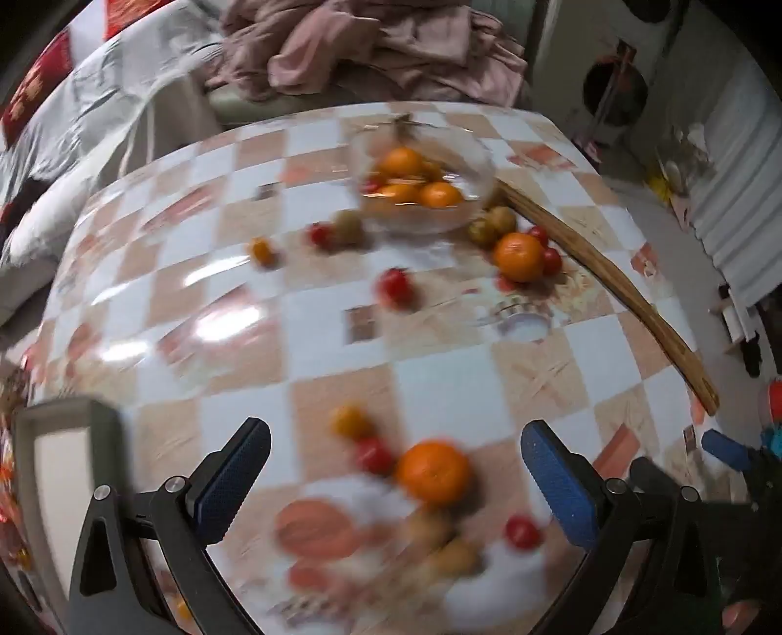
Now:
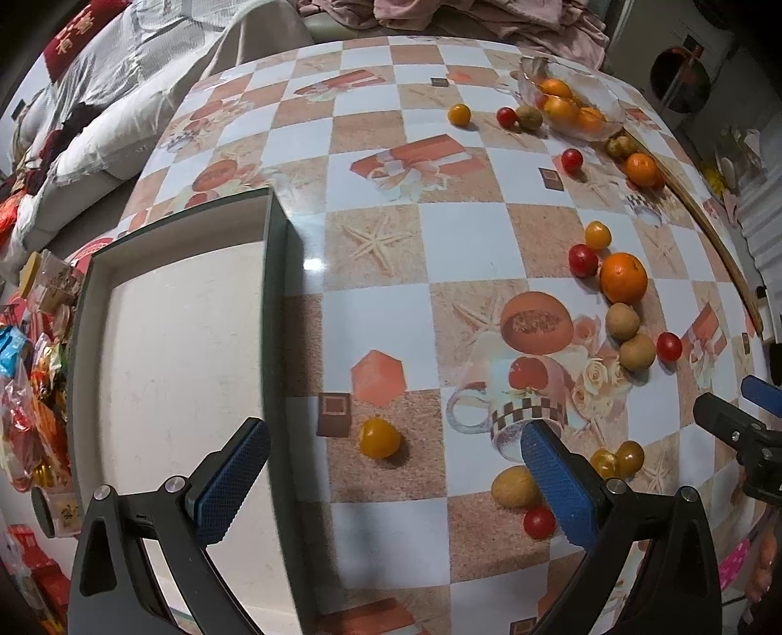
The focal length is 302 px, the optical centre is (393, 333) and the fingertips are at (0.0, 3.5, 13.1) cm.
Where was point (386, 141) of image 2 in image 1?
[190, 304]
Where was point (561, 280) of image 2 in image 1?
[348, 480]
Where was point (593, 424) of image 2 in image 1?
[392, 621]
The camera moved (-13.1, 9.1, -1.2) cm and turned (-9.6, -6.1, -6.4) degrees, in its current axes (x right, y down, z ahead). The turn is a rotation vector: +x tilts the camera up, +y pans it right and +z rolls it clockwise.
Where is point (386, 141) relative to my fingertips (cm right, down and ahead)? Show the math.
In image 1: (190, 304)
Lens distortion: too large to triangulate
Depth by eye ≈ 21.8 cm
Right of the camera ≈ -0.6 cm
Down from the camera ≈ -16.3 cm
From the fingertips = (right, down, depth) − fingertips = (-0.6, -16.3, 21.8) − (0.0, 3.5, 13.1) = (-0.6, -19.8, 8.7) cm
Would the fingertips close on that exact spot? no
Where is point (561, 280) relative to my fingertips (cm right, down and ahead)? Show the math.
In image 1: (348, 480)
Lens distortion: too large to triangulate
Depth by eye ≈ 18.1 cm
Right of the camera ≈ 11.4 cm
Down from the camera ≈ -3.6 cm
From the fingertips = (right, down, depth) − fingertips = (11.4, -3.6, 18.1) − (0.0, 3.5, 13.1) = (11.4, -7.1, 5.0) cm
Would the fingertips close on that exact spot? no
